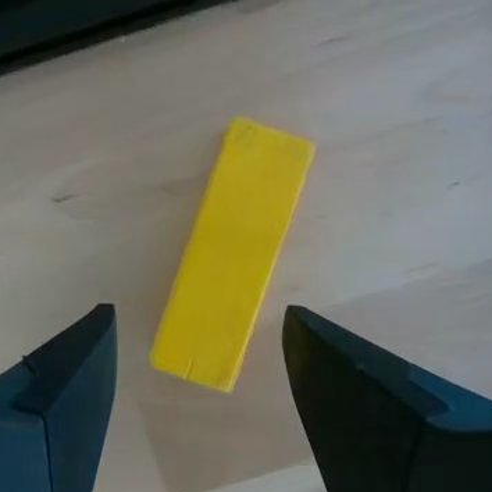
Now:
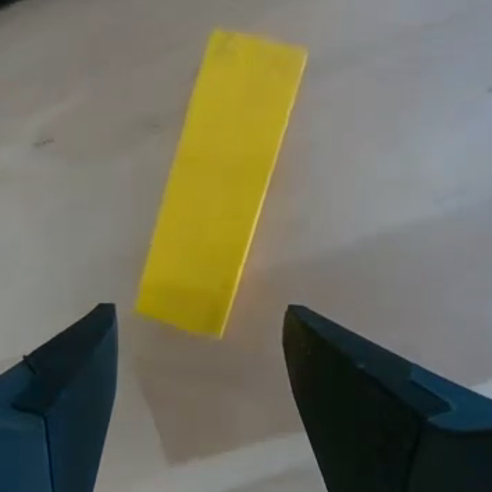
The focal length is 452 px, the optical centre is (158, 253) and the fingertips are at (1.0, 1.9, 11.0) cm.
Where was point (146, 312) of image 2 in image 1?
[160, 365]
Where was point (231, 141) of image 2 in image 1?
[248, 217]
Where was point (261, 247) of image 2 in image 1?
[267, 309]
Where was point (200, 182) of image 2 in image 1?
[220, 252]
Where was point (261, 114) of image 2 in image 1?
[276, 196]
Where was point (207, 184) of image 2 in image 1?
[226, 254]
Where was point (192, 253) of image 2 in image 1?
[209, 315]
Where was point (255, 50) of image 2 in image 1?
[271, 139]
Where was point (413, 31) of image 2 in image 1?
[399, 133]
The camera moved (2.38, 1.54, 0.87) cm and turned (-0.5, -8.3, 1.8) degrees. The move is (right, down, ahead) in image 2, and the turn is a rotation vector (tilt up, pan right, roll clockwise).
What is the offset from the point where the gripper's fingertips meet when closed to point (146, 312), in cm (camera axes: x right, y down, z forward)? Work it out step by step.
Match in image 1: (160, 365)
Lens distortion: small
Corrected for the turn = (160, 365) rotated by (0.5, 8.3, -1.8) degrees = (229, 361)
Disparity in x = 229 - 146 = 83 px
Pixels from centre = 229 - 158 = 71 px
Depth = (focal length * move right - pixels from centre * move ahead) / disparity = (452 * 2.38 - 71 * 0.87) / 83 = (1075.76 - 61.77) / 83 = 1013.99 / 83 = 12.2 cm
Right of the camera = (x - centre x) * depth / focal length = (146 - 158) * 12.2 / 452 = -0.3 cm
Down from the camera = (y - centre y) * depth / focal length = (312 - 253) * 12.2 / 452 = 1.6 cm
From the fingertips = (right, down, depth) - fingertips = (-0.3, 1.6, 12.2) - (1.0, 1.9, 11.0) = (-1.3, -0.3, 1.2) cm
Between the fingers? maybe
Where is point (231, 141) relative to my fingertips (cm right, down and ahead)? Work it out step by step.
Match in image 1: (248, 217)
Lens distortion: small
Corrected for the turn = (248, 217) rotated by (0.5, 8.3, -1.8) degrees = (317, 207)
Disparity in x = 317 - 231 = 86 px
Pixels from centre = 317 - 158 = 159 px
Depth = (focal length * move right - pixels from centre * move ahead) / disparity = (452 * 2.38 - 159 * 0.87) / 86 = (1075.76 - 138.33) / 86 = 937.43 / 86 = 10.9 cm
Right of the camera = (x - centre x) * depth / focal length = (231 - 158) * 10.9 / 452 = 1.8 cm
Down from the camera = (y - centre y) * depth / focal length = (141 - 253) * 10.9 / 452 = -2.7 cm
From the fingertips = (right, down, depth) - fingertips = (1.8, -2.7, 10.9) - (1.0, 1.9, 11.0) = (0.8, -4.6, -0.1) cm
Between the fingers? no
